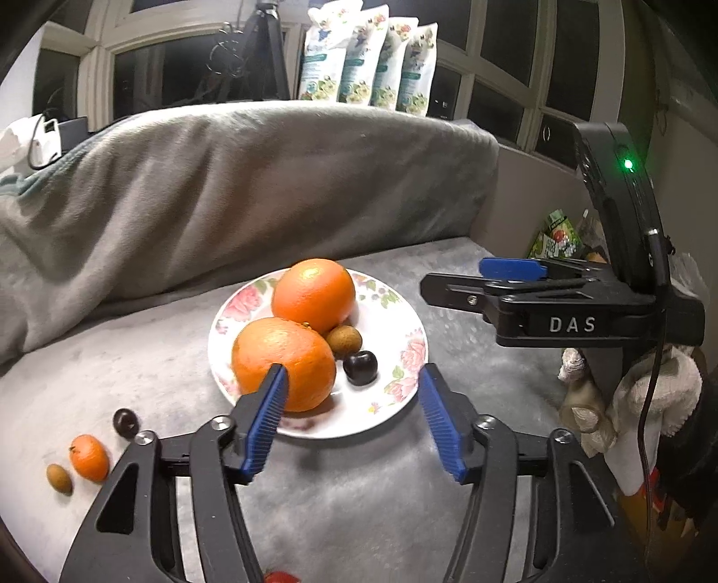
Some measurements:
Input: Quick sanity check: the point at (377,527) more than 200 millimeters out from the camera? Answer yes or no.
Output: No.
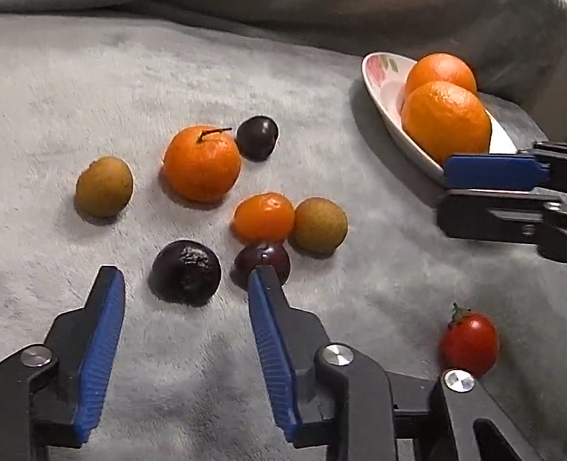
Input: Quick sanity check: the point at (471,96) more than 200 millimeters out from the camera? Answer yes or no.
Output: Yes.
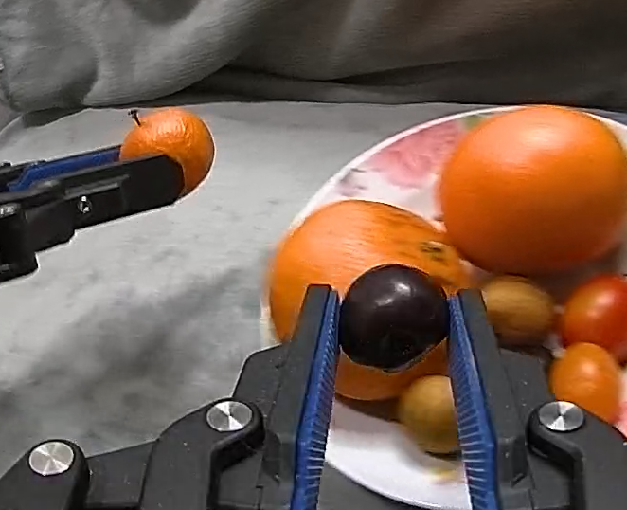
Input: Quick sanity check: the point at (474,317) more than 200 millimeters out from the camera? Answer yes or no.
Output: No.
